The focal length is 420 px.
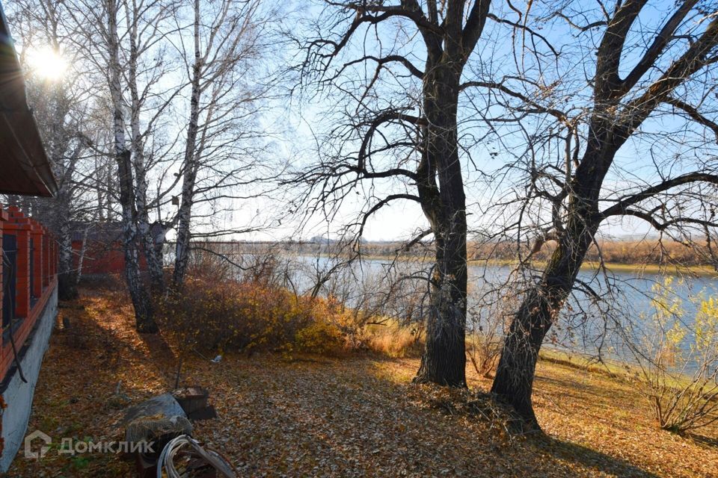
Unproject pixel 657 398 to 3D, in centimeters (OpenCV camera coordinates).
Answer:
(558, 299, 777)

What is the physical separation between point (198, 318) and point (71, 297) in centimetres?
728

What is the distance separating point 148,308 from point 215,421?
522 cm

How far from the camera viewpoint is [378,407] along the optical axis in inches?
245

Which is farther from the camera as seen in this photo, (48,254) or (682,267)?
(48,254)

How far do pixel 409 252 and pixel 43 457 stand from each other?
5361mm

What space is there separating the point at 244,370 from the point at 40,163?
18.5 feet

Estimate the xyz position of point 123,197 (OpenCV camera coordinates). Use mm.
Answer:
(-5175, -913, 9133)

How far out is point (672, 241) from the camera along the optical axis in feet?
19.4

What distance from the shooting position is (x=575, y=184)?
17.8 ft

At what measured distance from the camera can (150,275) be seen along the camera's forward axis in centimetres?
991

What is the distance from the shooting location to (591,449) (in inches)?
229

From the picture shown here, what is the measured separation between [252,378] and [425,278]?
3666mm

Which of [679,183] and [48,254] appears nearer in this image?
[679,183]

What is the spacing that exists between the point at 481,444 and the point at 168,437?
3.72 meters

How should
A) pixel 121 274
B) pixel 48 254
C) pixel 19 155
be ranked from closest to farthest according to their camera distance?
1. pixel 19 155
2. pixel 48 254
3. pixel 121 274

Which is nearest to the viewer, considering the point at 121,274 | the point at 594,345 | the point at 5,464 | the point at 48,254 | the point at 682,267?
the point at 5,464

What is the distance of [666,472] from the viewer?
5457mm

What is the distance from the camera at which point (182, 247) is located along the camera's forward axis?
10.2 m

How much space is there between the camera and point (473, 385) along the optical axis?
27.9 feet

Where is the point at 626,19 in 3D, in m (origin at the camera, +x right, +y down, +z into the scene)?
(3.70, -3.05, 5.75)

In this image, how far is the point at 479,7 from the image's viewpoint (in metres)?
6.59

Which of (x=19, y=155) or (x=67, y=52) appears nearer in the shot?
(x=19, y=155)
